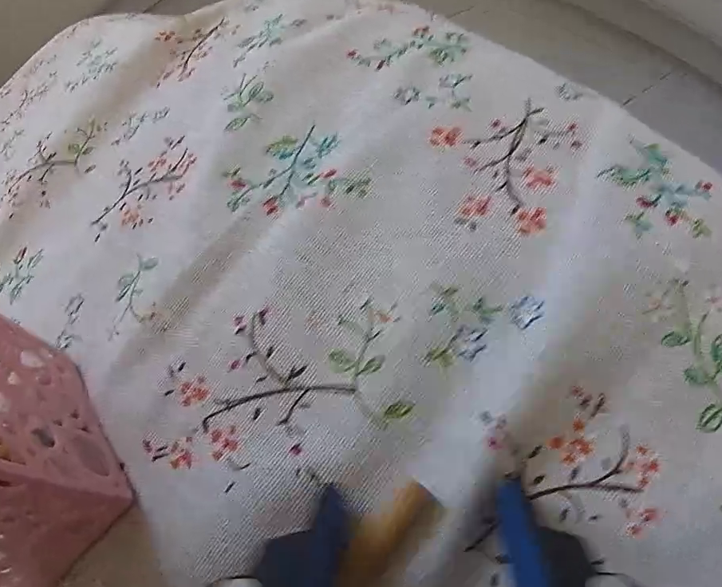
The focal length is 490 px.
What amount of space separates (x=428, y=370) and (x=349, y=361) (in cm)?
2.3

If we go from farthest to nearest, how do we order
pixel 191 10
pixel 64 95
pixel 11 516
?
pixel 191 10 → pixel 64 95 → pixel 11 516

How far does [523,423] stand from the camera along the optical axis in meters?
0.118

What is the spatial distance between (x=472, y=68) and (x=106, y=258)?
0.166 metres

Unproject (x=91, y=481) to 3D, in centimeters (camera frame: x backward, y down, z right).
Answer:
(-11.8, 4.9, -7.9)

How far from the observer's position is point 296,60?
21.1 cm

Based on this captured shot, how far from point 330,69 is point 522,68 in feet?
0.266

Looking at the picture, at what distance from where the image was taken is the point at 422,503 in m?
0.114

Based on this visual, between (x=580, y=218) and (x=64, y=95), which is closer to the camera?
(x=580, y=218)

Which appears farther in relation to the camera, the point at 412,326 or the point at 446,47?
the point at 446,47

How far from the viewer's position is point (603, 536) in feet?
0.331

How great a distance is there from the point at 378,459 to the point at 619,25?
73.4 centimetres

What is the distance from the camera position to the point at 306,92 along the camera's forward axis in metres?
0.198

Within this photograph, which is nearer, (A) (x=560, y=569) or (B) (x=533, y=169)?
(A) (x=560, y=569)

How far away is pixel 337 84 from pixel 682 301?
6.15 inches

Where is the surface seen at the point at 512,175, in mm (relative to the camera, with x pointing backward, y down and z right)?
(-155, -41, 49)

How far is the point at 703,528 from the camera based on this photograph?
0.094 meters

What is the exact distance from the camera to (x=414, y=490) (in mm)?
115

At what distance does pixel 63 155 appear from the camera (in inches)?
8.85

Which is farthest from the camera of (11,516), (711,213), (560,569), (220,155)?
(220,155)

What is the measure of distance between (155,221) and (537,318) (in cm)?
14.6

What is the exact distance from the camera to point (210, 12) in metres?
0.269

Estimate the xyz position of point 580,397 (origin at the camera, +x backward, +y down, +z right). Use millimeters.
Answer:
(-118, 26, 57)
